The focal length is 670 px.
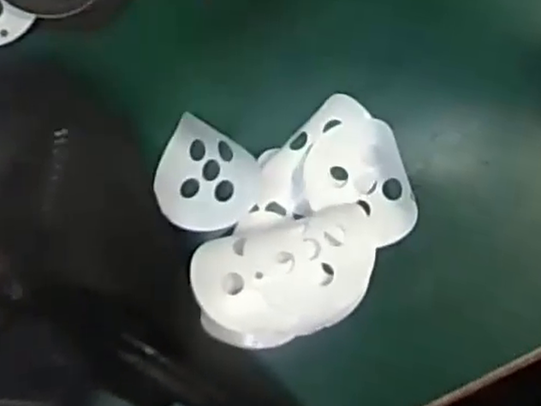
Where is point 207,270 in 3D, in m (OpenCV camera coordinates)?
(-0.029, 0.031, 0.312)

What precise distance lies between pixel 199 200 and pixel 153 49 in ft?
0.273

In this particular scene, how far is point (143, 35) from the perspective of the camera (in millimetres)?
335

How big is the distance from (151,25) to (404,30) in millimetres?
127

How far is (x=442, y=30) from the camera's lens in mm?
328

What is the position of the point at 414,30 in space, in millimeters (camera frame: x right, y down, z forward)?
(72, -86, 332)

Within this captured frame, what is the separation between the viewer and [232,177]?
0.315 metres

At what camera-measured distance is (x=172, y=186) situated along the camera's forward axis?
1.067 feet

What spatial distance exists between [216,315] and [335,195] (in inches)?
3.20

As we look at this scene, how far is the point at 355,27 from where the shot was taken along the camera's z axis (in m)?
0.340

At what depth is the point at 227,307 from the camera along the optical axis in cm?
31.6

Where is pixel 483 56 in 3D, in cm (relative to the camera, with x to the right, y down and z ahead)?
(10.3, -7.1, 32.3)

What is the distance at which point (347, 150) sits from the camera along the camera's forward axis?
324 mm

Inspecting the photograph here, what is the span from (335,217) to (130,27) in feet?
0.455

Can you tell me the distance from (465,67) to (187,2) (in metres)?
0.143

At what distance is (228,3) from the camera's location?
33.9 centimetres

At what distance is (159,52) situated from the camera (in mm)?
339

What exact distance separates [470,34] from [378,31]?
0.045m
